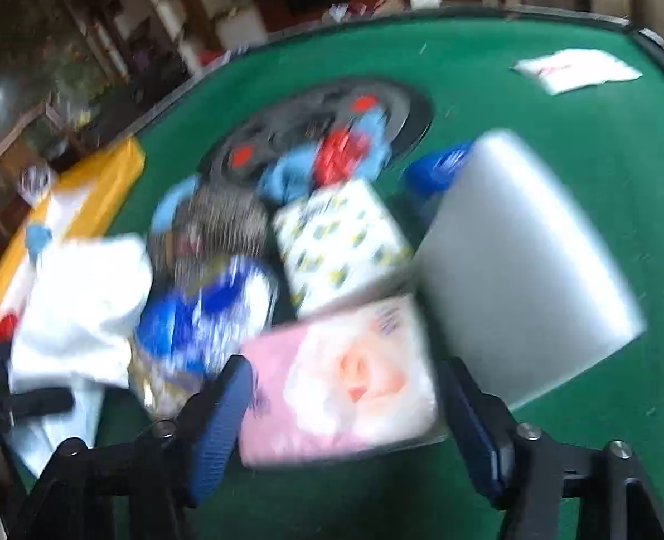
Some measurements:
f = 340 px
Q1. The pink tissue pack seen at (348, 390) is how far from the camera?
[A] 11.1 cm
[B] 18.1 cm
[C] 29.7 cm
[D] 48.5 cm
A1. [A]

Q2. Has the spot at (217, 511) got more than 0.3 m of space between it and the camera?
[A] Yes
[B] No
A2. [B]

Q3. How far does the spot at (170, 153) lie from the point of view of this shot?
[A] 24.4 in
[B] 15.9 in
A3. [B]

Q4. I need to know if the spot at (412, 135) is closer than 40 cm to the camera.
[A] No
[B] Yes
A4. [B]

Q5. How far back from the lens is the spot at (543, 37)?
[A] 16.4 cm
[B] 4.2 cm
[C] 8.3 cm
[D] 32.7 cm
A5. [D]

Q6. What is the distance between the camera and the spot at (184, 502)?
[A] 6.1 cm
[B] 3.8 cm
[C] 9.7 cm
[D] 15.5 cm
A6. [A]

